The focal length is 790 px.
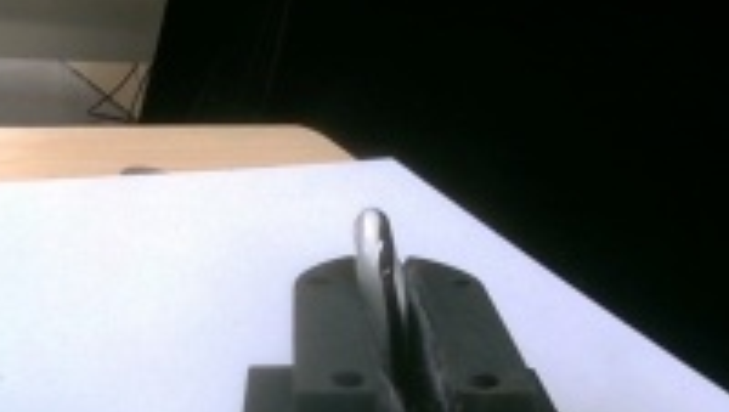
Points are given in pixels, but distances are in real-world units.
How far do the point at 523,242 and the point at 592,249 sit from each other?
4.62 inches

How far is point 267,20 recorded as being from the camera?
147.8cm

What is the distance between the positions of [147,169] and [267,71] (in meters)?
1.019

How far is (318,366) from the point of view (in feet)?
0.262

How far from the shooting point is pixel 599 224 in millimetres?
1255

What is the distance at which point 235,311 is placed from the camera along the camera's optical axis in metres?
0.412

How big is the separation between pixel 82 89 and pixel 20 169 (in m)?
1.445

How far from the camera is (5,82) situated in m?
1.634

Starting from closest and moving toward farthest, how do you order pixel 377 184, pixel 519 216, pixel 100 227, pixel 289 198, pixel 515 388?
pixel 515 388
pixel 100 227
pixel 289 198
pixel 377 184
pixel 519 216

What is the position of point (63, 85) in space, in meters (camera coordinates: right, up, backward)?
(-0.688, 0.274, -1.782)

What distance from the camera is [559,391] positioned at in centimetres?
48.1

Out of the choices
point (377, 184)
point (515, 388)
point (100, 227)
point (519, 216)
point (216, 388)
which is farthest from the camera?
point (519, 216)

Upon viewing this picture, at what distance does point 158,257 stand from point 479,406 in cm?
37.2

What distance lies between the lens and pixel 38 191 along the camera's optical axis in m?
0.432

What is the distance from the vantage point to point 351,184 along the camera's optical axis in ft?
2.077

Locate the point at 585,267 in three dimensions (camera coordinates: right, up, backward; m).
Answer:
(0.345, -0.101, -1.272)

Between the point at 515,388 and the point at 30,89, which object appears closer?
the point at 515,388

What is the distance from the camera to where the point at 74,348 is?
1.093ft

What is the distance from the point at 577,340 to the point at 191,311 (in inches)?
11.29

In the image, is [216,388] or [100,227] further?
[100,227]

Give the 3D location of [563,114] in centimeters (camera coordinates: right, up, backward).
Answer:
(30.8, 13.9, -127.9)

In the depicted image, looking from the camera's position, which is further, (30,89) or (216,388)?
(30,89)

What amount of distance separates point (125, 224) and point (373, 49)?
1.088 metres
